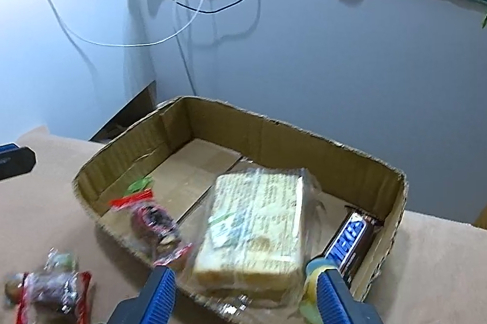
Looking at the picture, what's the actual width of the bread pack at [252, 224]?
Maybe 8.6 cm.
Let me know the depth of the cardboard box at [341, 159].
About 26.6 cm.
